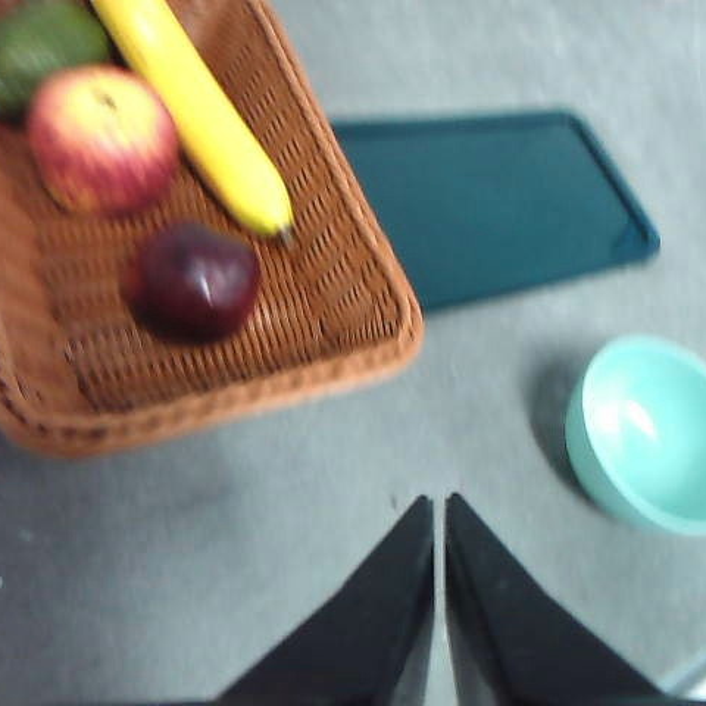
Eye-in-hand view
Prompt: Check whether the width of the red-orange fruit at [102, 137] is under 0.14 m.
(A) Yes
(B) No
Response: (A) Yes

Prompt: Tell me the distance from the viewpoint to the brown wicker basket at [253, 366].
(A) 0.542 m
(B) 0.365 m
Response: (B) 0.365 m

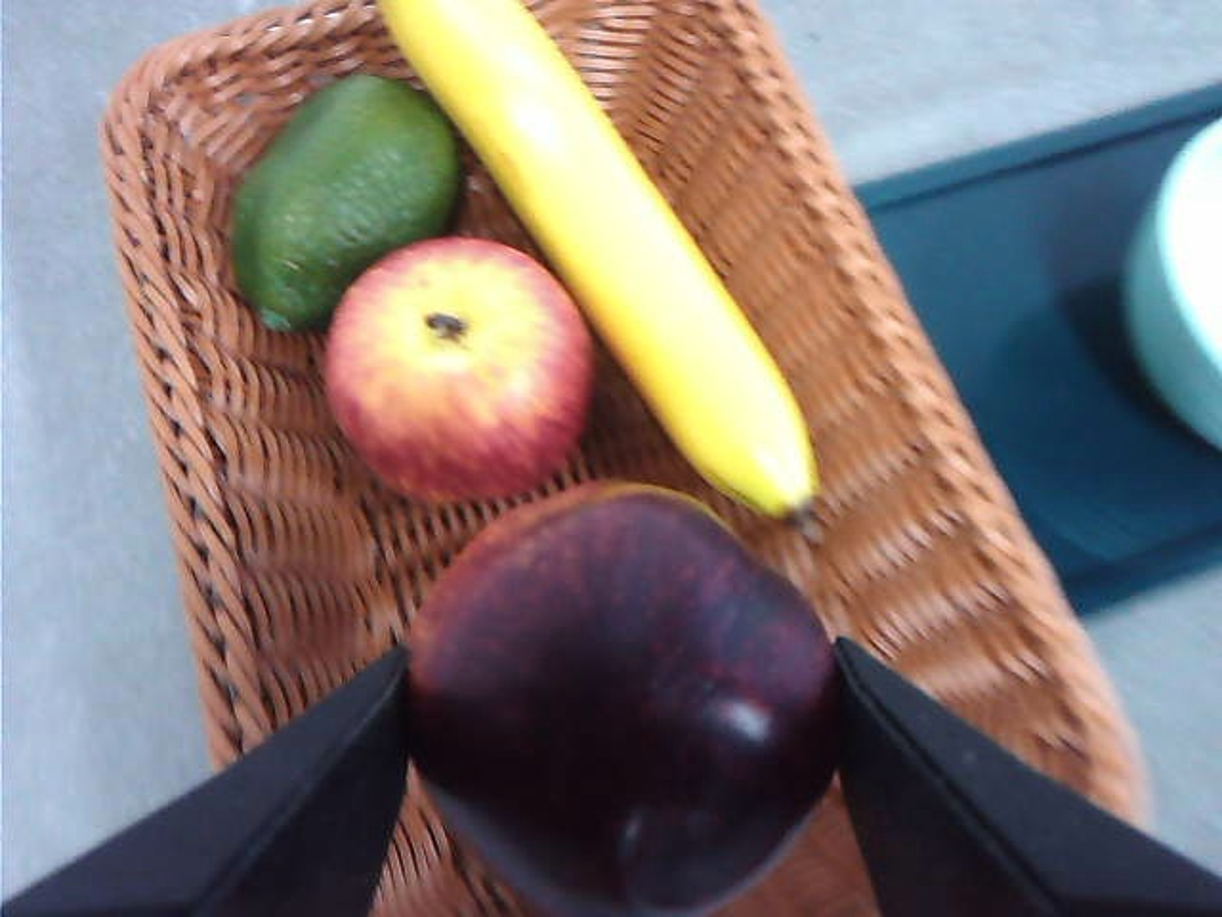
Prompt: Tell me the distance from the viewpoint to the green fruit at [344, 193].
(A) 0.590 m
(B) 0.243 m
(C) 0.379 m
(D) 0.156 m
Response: (B) 0.243 m

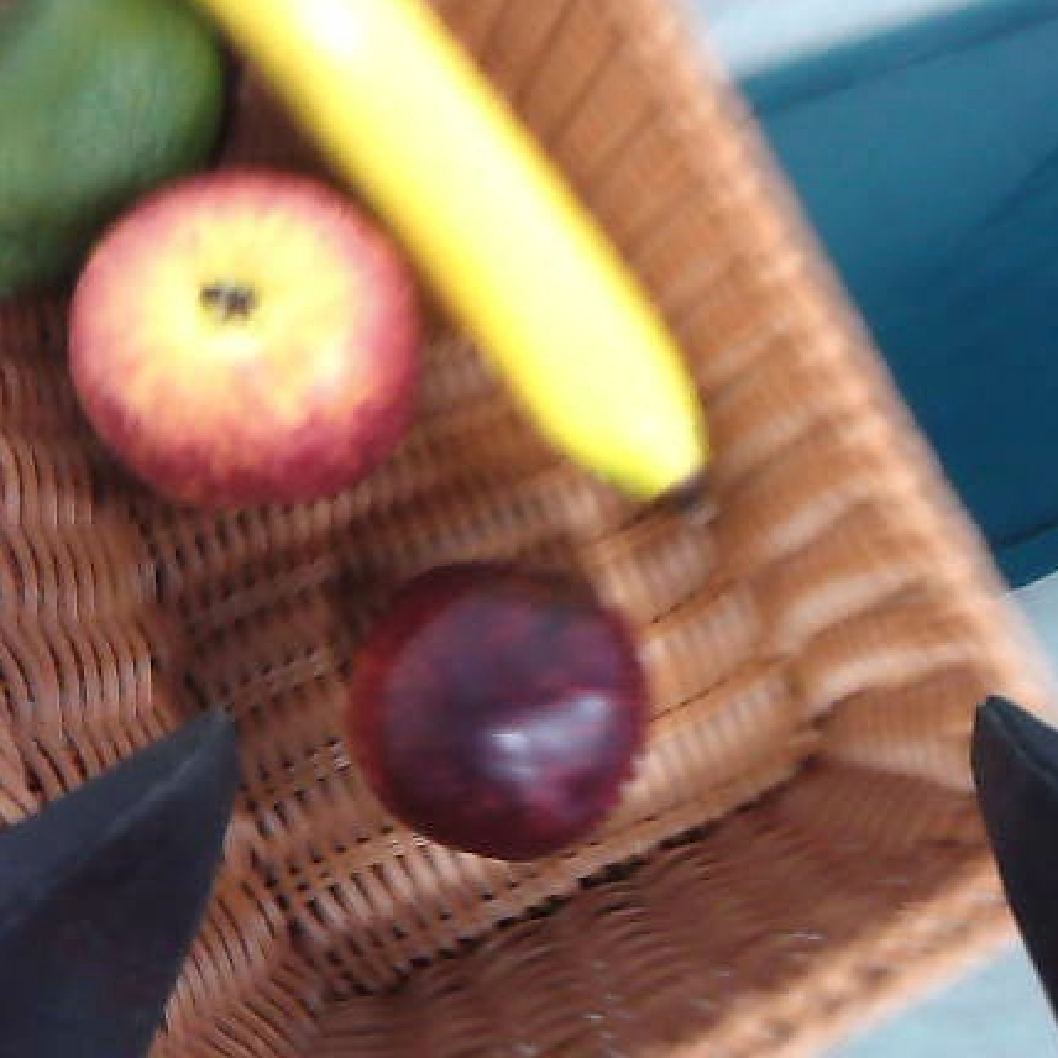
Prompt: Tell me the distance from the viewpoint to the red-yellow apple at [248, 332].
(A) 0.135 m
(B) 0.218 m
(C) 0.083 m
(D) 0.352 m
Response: (B) 0.218 m

